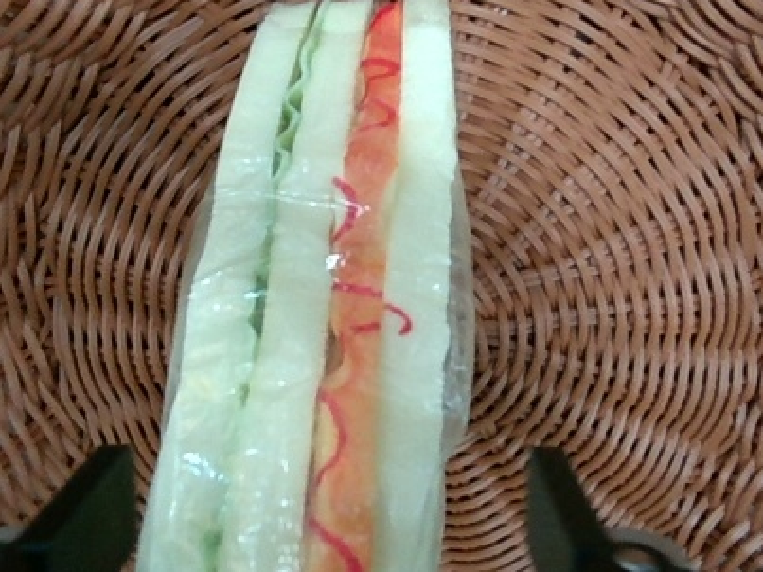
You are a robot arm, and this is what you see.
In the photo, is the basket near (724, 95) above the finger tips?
yes

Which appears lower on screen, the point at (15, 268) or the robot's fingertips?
the robot's fingertips

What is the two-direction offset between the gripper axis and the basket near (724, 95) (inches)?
right: 4.1, up: 3.2

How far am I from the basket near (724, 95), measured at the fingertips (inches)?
5.6

